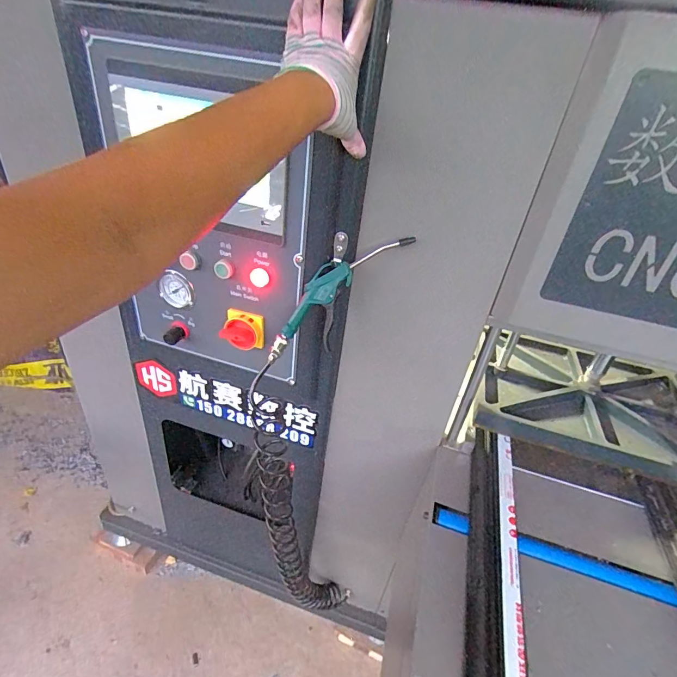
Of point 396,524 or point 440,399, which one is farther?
point 396,524

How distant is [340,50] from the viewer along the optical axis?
0.458 metres

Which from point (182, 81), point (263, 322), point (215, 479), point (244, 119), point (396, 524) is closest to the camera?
point (244, 119)

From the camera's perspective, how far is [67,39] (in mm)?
549

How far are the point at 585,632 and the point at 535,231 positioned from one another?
538 millimetres

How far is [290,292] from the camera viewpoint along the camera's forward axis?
0.666m

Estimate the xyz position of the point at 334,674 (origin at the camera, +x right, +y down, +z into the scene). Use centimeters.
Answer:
(-1.2, 102.7, 123.2)

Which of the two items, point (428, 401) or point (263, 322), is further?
point (428, 401)

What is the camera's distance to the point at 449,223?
58.1 cm

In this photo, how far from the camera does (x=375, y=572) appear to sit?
3.712ft

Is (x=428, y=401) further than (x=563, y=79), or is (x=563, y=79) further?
(x=428, y=401)

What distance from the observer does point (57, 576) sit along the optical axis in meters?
1.393

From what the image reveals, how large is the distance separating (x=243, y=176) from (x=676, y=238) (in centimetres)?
50.2

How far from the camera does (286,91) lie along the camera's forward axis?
0.361 m

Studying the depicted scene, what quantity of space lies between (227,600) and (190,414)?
850 millimetres

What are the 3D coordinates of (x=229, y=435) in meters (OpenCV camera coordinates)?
(-0.250, 0.222, 0.925)

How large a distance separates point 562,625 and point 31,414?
2.239m

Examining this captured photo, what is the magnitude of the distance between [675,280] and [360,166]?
426mm

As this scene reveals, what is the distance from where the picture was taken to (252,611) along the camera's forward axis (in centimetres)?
136.3

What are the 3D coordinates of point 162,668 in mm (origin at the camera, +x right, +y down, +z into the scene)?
(-537, 1005, 1230)

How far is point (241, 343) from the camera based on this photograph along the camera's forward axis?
0.696 metres

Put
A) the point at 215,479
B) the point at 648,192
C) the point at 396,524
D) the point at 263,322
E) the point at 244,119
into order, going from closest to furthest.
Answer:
1. the point at 244,119
2. the point at 648,192
3. the point at 263,322
4. the point at 396,524
5. the point at 215,479

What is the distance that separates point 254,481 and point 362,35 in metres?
1.020
